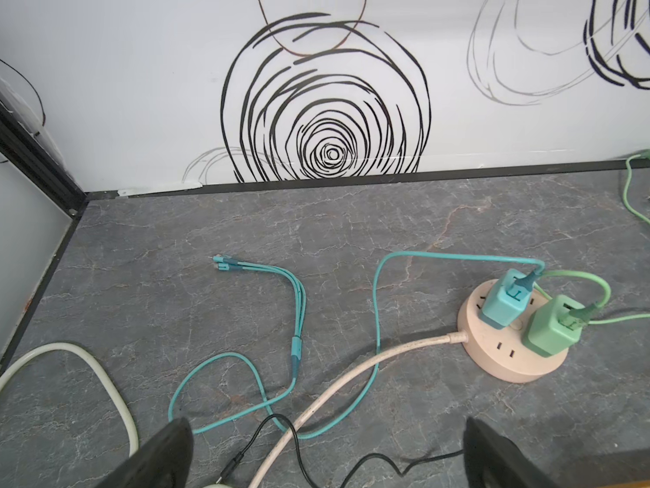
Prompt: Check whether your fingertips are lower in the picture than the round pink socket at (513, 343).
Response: yes

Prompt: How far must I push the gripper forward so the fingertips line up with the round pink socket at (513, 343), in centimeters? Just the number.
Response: 16.5

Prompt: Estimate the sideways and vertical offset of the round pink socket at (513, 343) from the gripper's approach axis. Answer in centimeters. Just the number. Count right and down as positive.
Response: [19.1, 11.0]

